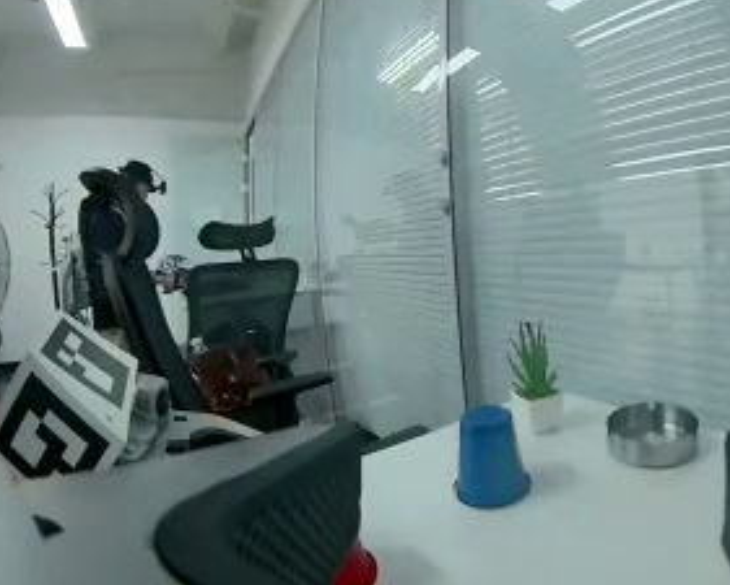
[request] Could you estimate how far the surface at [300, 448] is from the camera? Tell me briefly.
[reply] Depth: 8.7 centimetres.
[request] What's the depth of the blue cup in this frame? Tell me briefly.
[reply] Close to 31.5 centimetres.
